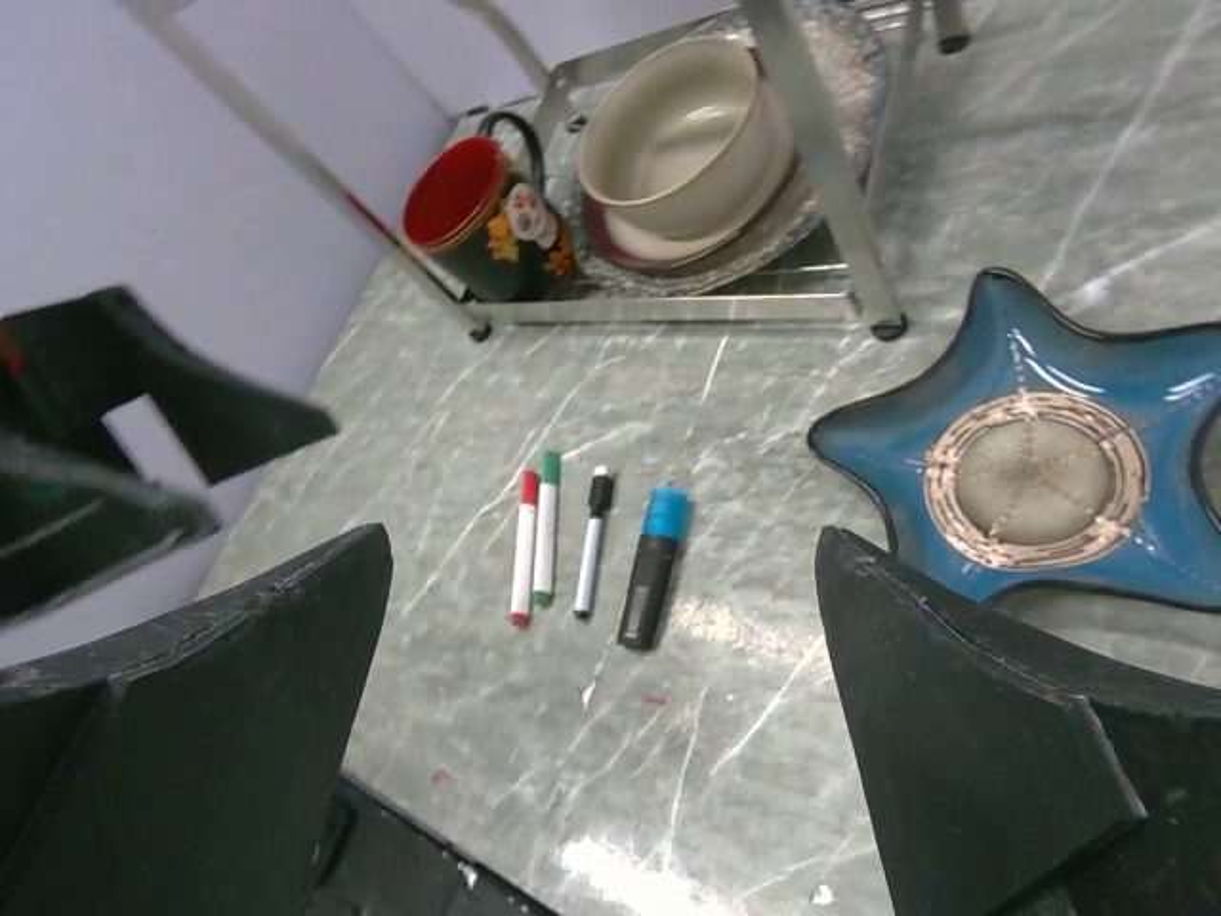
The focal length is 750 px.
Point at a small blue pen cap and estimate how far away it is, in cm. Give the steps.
Pixel: (668, 504)
Endpoints: (662, 536), (671, 489)
Size in pixels = sqrt((671 - 662)**2 + (536 - 489)**2) = 48 px
True size ~ 3.2 cm
Distance from the camera = focal length * true size / size in pixels = 750 * 3.2 / 48 = 50.0 cm
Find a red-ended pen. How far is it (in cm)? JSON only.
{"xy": [527, 510], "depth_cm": 57.2}
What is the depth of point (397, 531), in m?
0.649
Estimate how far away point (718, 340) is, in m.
0.561
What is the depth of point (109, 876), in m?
0.073
